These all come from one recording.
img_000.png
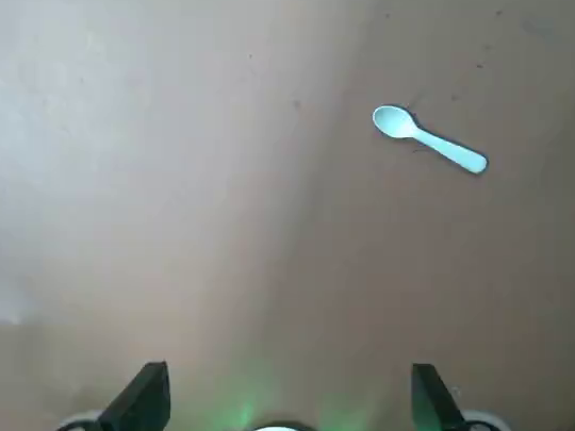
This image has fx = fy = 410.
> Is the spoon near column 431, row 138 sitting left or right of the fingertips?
right
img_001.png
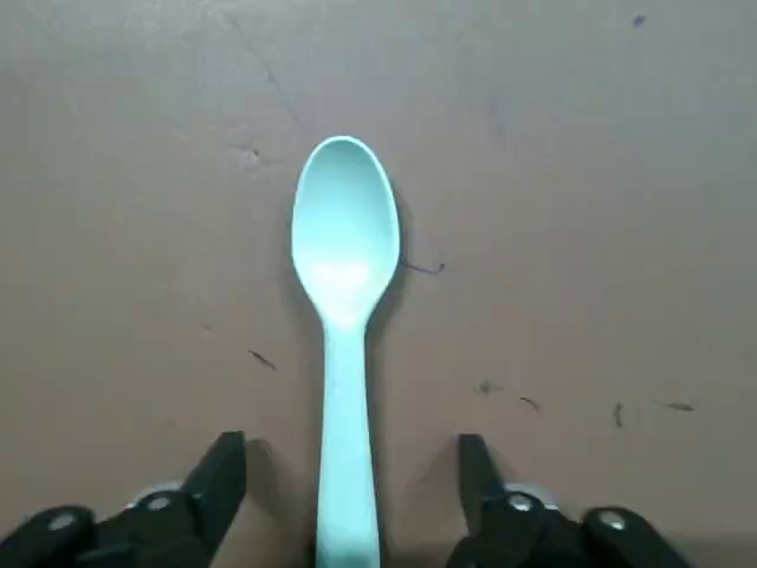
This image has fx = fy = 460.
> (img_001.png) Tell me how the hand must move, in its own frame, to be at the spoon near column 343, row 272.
left 0.3 cm, up 6.0 cm, back 0.9 cm
